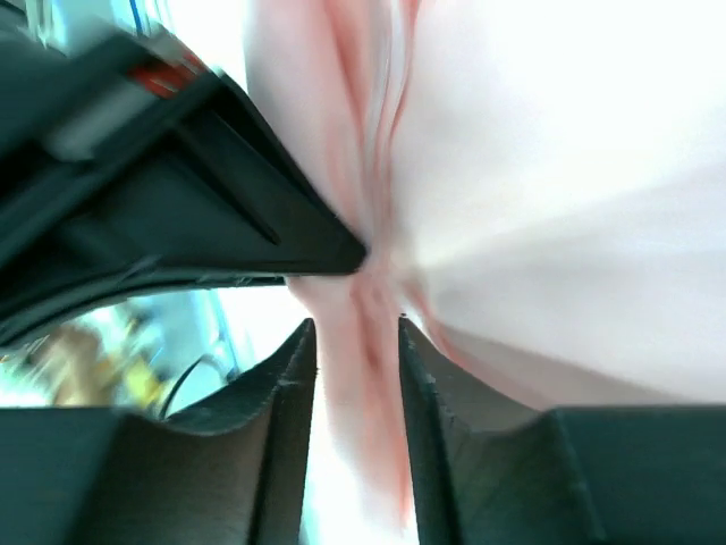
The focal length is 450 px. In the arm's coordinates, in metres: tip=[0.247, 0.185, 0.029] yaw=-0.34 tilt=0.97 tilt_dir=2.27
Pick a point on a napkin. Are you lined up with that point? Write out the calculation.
Napkin: at (545, 172)
Going straight down, the gripper lands at: (410, 311)
Offset right in the image ≈ 0.045 m
Offset up in the image ≈ 0.058 m
Image right, in the arm's axes = (cos(yaw), sin(yaw)) = (cos(-0.34), sin(-0.34)) = (0.943, -0.333)
Image up, in the arm's axes = (-sin(yaw), cos(yaw)) = (0.333, 0.943)
Move = offset right × image right + offset up × image up = 0.045 × (0.943, -0.333) + 0.058 × (0.333, 0.943) = (0.062, 0.040) m
New position = tip + move = (0.247, 0.185) + (0.062, 0.040) = (0.309, 0.225) m
Length of the move = √(0.062² + 0.040²) = 0.074 m
Lined up (within 0.02 m)? 0.074 ≥ 0.02, so no
